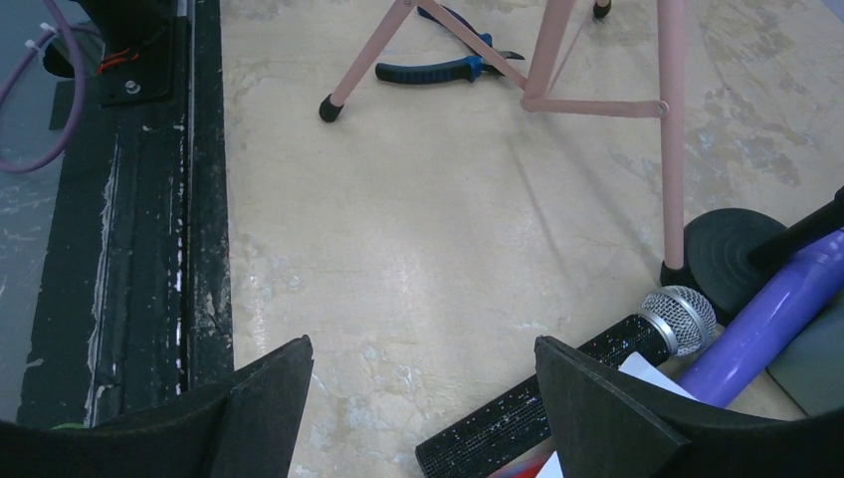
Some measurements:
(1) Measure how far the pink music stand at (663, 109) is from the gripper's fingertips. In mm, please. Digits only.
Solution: 227
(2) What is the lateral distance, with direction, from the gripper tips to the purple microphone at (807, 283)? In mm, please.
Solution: right by 271
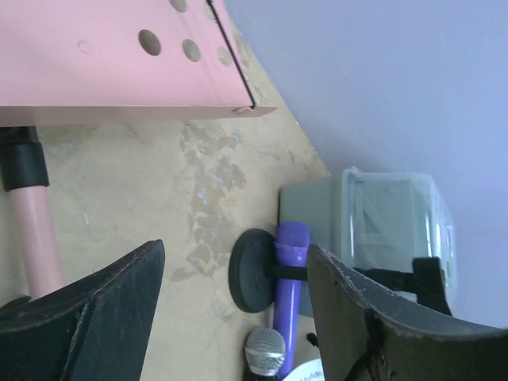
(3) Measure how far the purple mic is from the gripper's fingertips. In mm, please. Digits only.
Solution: 308
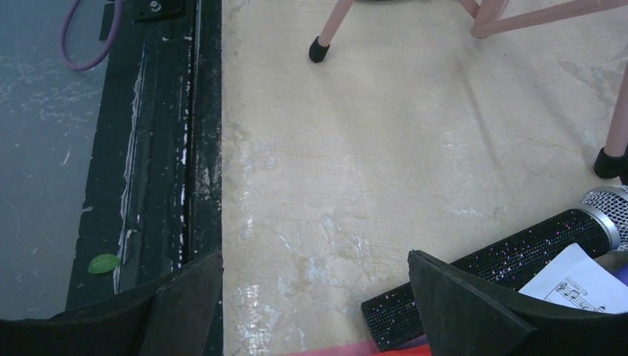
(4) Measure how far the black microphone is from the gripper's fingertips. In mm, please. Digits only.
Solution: 170
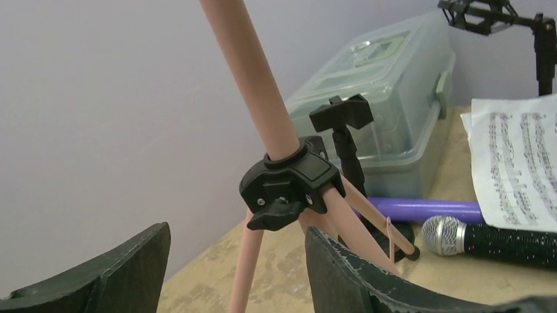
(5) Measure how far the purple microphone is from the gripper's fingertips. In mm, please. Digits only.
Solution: 376
